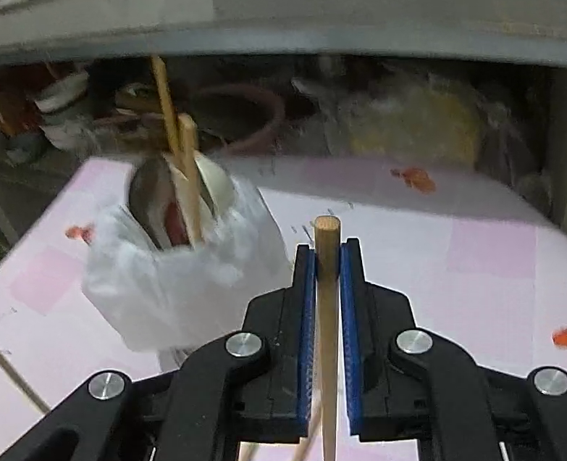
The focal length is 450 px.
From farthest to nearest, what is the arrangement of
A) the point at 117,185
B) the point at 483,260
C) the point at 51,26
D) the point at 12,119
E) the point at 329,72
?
the point at 12,119 → the point at 329,72 → the point at 117,185 → the point at 51,26 → the point at 483,260

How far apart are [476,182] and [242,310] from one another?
36.5 cm

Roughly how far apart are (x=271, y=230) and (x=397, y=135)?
321 millimetres

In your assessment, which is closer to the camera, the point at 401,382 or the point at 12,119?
the point at 401,382

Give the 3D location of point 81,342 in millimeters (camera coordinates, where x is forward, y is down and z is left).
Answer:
(440, 128, 218)

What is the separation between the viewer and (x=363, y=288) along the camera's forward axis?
3.93 inches

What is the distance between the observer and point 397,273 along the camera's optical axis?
0.448 metres

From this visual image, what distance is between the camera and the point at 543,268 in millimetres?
407

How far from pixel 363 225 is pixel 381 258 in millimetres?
55

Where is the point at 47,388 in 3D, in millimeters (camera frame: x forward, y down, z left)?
(397, 173, 244)

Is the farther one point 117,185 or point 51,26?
point 117,185

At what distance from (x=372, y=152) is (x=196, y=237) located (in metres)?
0.372

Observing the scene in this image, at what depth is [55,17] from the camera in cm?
48.4

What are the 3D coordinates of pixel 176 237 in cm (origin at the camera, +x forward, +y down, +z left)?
(35.7, 0.7, 8.7)

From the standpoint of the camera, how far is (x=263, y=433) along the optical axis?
0.074m

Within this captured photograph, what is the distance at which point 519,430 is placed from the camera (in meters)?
0.066

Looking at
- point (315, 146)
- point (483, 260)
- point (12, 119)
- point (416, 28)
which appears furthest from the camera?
point (12, 119)

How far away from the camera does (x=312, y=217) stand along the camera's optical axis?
528mm

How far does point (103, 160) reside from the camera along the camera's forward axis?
672mm

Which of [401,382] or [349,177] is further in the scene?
[349,177]

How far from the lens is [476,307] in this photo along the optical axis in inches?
15.60

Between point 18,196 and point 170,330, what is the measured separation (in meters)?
1.122

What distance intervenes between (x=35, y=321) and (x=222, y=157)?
34.5 cm
